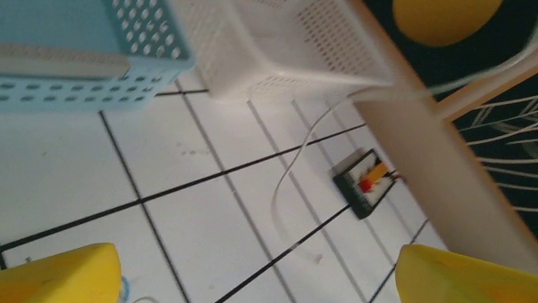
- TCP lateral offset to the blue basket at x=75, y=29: left: 6.7 in
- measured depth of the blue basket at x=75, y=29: 12.9 in
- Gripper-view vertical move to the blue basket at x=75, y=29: up
